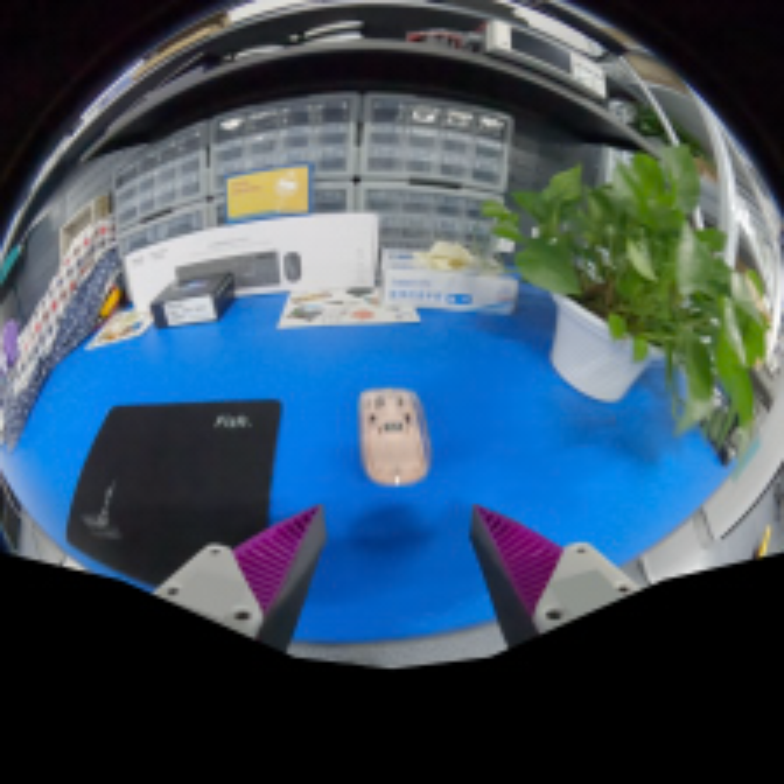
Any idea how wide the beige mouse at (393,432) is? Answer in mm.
Approximately 54 millimetres.
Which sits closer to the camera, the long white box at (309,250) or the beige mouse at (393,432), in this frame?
The beige mouse, it seems.
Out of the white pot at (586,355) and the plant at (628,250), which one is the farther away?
The farther one is the white pot.
